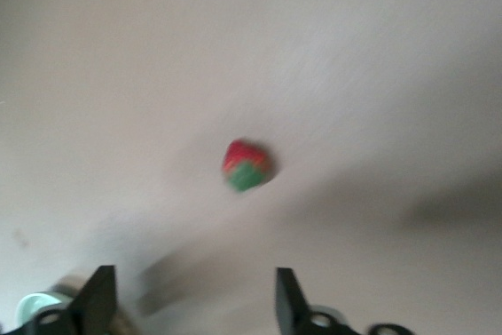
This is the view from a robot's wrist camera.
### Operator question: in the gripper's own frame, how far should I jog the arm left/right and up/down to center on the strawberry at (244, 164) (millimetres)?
30 to the right and 41 up

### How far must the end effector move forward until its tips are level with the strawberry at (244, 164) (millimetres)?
101

